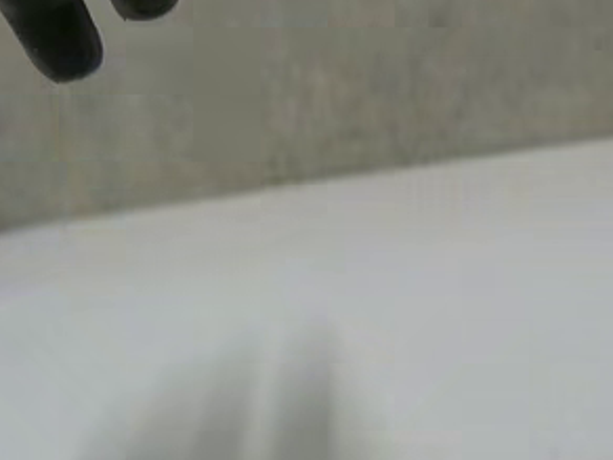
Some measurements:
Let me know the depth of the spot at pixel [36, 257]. around 21.3 inches
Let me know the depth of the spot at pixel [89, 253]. around 20.7 inches
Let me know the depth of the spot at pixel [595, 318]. around 12.3 inches
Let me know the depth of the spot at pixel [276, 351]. around 13.3 inches
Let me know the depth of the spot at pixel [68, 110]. around 23.4 inches
